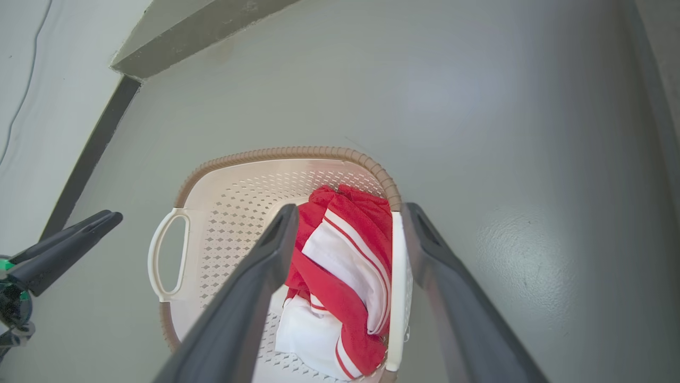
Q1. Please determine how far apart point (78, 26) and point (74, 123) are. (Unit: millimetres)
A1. 272

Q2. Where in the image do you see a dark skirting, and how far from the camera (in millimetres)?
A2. (87, 159), 772 mm

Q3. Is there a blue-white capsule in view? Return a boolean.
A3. False

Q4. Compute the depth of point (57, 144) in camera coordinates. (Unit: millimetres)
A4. 704

